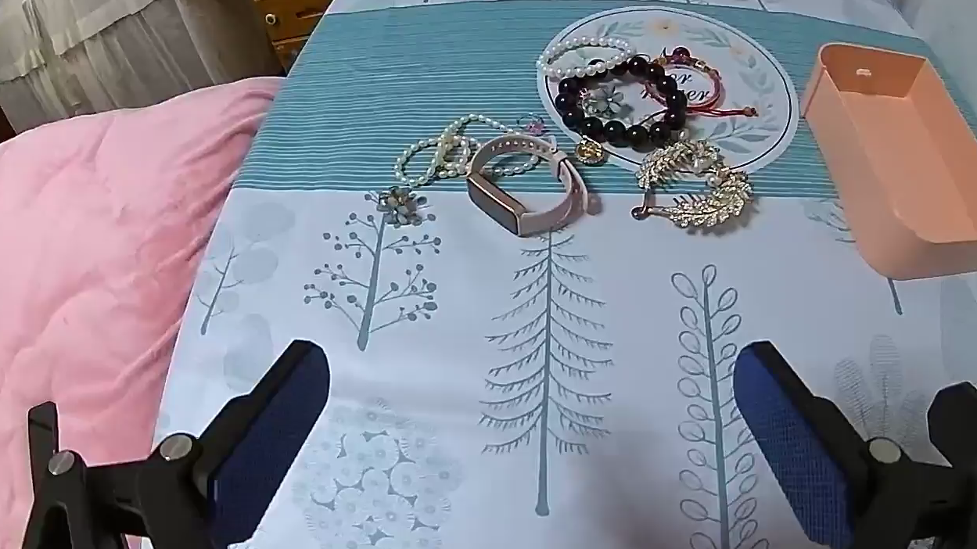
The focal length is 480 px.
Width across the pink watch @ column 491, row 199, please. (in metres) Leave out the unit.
0.057
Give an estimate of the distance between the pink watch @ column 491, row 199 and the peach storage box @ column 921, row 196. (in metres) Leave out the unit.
0.307
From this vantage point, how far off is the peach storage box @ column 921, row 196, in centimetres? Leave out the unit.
26.3
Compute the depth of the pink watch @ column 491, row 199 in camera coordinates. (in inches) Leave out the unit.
10.5
